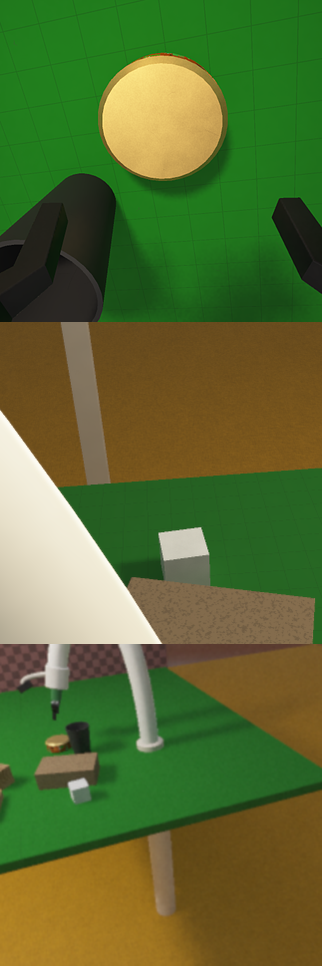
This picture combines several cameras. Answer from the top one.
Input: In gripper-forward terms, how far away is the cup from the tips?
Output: 0.7 inches
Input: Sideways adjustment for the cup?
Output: left: 1.8 inches
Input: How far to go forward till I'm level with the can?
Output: 3.1 inches
